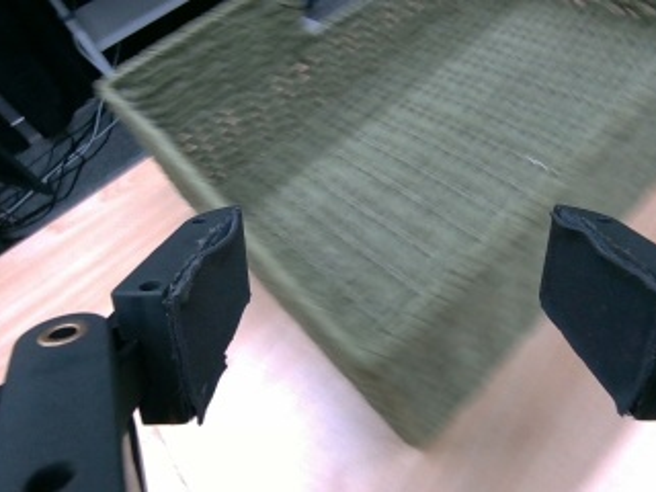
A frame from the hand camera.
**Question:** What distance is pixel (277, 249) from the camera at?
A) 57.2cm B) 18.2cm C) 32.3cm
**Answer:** C

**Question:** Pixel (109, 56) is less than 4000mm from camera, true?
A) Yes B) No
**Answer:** A

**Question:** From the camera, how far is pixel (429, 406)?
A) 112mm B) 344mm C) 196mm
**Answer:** C

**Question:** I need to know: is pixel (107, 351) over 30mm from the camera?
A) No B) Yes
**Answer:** B

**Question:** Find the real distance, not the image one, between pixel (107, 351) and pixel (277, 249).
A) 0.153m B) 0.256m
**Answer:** B

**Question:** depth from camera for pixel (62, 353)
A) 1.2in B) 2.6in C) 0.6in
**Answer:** B

